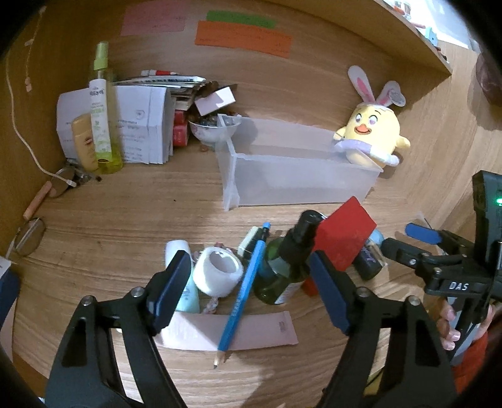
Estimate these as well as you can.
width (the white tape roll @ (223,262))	3.5 centimeters
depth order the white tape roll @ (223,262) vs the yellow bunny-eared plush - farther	The yellow bunny-eared plush
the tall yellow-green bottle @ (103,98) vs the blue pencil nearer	The blue pencil
